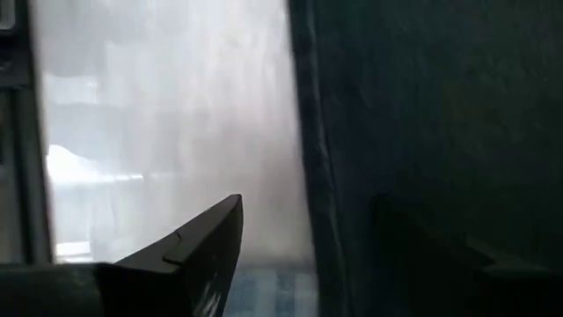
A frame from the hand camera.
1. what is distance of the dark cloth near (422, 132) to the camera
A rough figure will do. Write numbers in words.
Eleven centimetres
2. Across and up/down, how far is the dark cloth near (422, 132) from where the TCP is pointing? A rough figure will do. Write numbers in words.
Right four centimetres, up three centimetres
